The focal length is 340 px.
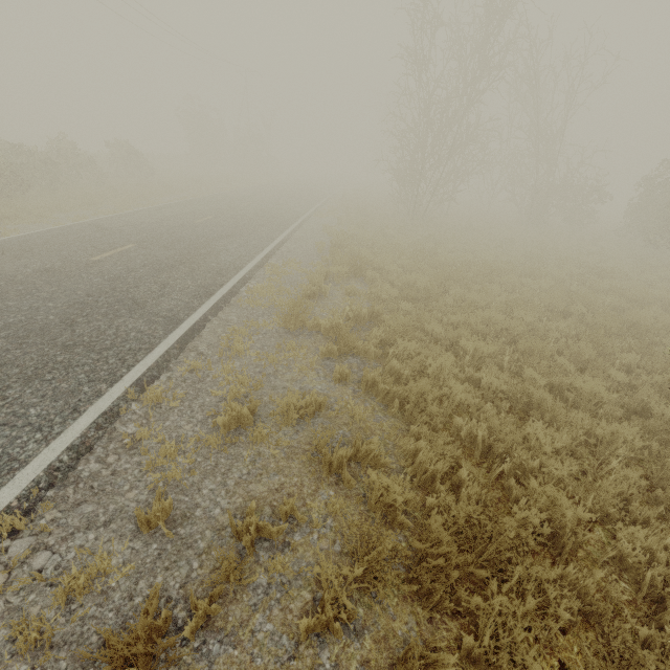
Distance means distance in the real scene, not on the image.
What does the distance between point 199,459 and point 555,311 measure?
31.1ft

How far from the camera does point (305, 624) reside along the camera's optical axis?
2457mm

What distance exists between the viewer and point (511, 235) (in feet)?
66.8

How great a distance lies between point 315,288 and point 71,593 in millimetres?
6672

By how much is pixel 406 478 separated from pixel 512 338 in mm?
5029

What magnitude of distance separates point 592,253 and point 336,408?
17.1 m

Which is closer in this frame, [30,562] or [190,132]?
[30,562]

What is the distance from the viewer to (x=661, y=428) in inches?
197

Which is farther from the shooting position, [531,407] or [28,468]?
[531,407]

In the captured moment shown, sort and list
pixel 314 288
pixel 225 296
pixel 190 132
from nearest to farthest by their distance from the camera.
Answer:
pixel 225 296
pixel 314 288
pixel 190 132

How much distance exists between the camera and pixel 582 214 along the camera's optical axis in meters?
24.1

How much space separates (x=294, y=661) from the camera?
7.88 ft

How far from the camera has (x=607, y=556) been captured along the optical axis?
3.30m

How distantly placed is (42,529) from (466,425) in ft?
15.6

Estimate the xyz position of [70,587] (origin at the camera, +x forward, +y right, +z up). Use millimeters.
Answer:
(2646, -2088, -1997)

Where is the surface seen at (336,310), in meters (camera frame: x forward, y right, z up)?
(7.80, 0.04, 0.57)

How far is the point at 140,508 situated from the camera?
3.27m

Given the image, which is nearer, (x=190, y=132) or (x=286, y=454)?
(x=286, y=454)

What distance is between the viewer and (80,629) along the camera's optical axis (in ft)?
7.98

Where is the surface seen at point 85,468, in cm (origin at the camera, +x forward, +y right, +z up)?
(355, -265, -142)

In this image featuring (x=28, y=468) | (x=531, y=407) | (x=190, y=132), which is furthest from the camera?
(x=190, y=132)

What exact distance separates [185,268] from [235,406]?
5.92 meters

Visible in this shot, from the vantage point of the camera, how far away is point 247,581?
2541 mm
